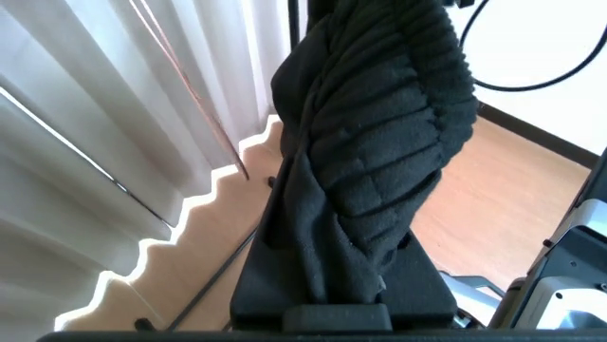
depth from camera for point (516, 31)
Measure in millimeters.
1285 millimeters or so.

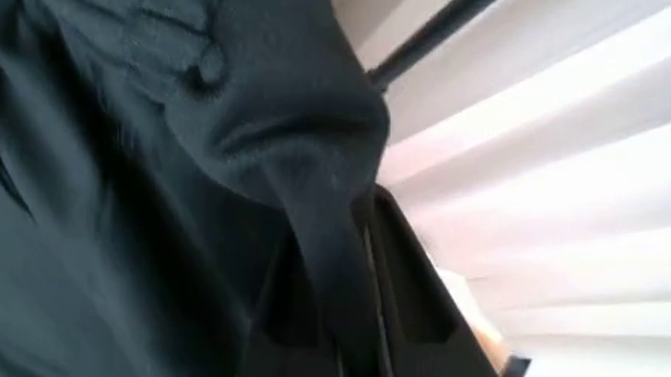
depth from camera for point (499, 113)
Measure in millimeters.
910 millimeters or so.

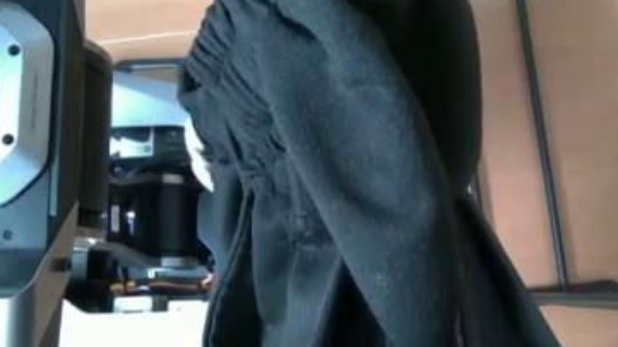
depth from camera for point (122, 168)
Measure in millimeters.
1073 millimeters or so.

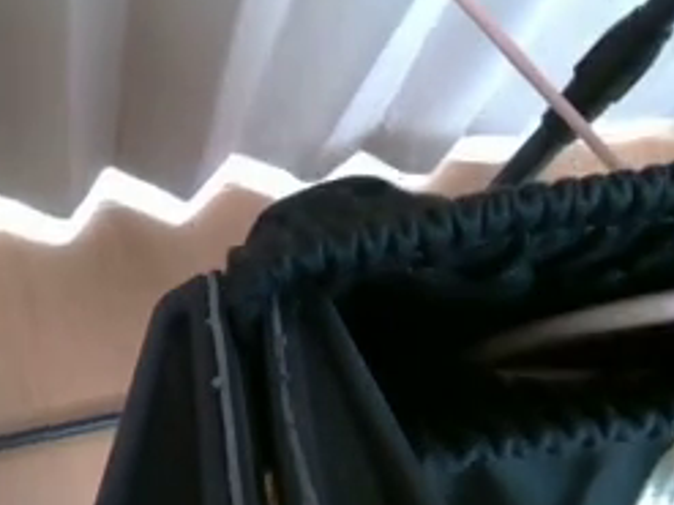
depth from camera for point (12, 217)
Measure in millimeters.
1280 millimeters or so.

